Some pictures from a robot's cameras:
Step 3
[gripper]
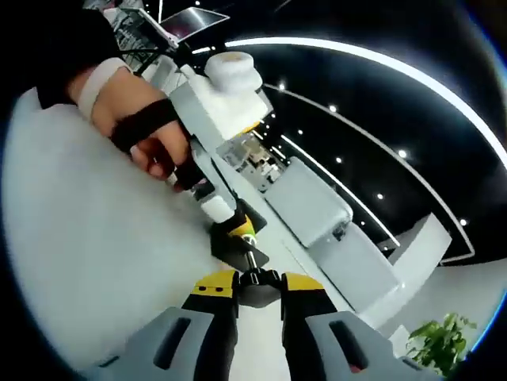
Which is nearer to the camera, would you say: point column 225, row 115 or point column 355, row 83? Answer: Point column 225, row 115
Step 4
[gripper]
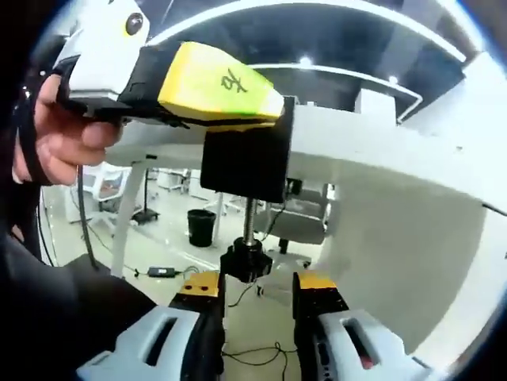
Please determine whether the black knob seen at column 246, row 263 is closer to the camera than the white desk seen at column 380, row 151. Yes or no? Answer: No
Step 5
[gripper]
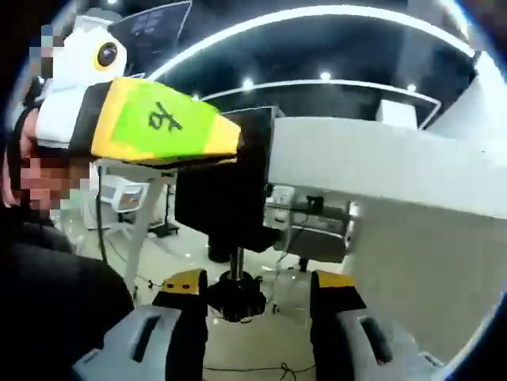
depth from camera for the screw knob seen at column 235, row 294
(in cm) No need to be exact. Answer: 8cm
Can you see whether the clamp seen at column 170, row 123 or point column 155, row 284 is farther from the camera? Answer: Point column 155, row 284
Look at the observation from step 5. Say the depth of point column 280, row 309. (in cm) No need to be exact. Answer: 79cm
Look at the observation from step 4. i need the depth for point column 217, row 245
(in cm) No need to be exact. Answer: 139cm
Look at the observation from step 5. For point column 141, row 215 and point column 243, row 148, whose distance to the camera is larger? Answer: Point column 141, row 215
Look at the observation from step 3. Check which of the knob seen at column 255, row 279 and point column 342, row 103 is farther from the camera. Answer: Point column 342, row 103
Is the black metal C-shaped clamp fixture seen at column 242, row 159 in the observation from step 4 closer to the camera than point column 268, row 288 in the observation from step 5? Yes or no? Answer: Yes
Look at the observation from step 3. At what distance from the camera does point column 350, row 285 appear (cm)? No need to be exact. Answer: 55cm
